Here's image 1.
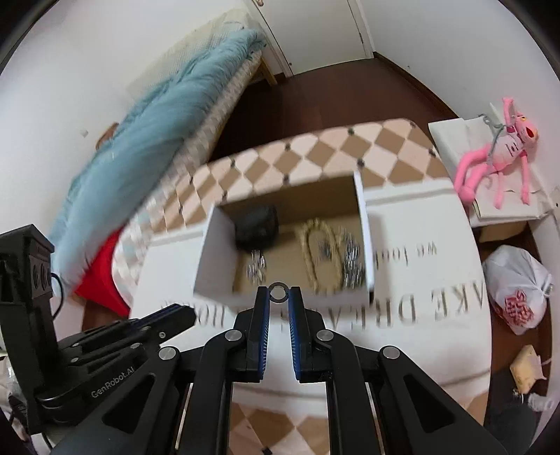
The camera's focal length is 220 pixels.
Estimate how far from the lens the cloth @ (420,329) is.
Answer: 16.5 cm
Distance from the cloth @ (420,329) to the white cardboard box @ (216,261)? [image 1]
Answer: 24.0 cm
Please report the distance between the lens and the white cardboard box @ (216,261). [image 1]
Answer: 25.1 cm
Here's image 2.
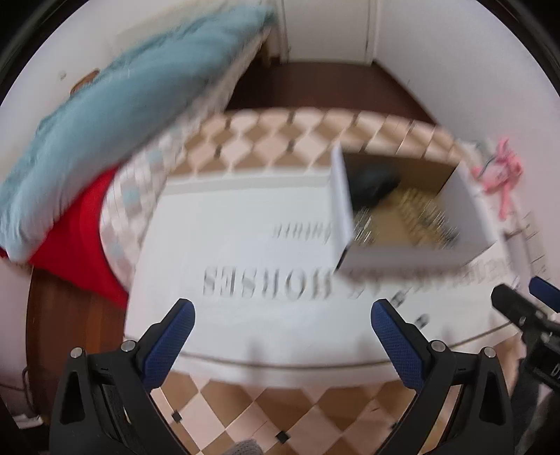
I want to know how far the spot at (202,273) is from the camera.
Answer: 23.5 cm
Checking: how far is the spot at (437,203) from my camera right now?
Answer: 24.9 cm
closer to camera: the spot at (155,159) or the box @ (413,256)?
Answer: the box @ (413,256)
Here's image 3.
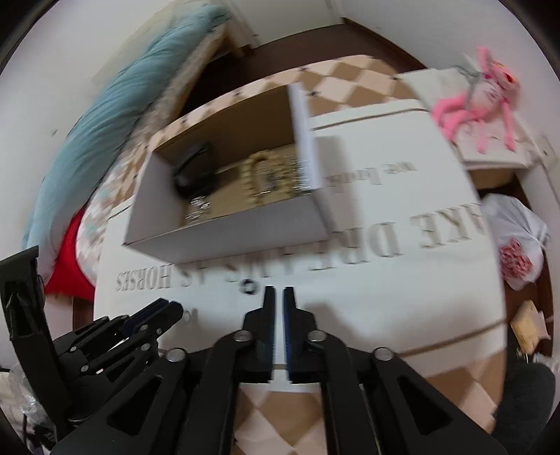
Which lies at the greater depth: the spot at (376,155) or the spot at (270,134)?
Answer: the spot at (270,134)
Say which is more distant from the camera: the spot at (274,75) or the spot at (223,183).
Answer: the spot at (274,75)
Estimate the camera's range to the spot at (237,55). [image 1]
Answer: 89.6 cm
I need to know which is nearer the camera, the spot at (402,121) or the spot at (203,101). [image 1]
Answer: the spot at (402,121)
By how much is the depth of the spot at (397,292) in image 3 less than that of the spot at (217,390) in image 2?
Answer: 4.0 cm
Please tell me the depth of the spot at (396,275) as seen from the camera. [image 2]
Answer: 21.4 cm
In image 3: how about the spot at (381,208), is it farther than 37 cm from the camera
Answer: no
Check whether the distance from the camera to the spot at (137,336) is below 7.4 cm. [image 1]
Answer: no
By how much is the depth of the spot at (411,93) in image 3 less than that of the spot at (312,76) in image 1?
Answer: 136.6 cm
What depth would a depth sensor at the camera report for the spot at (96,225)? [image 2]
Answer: 23.7 cm
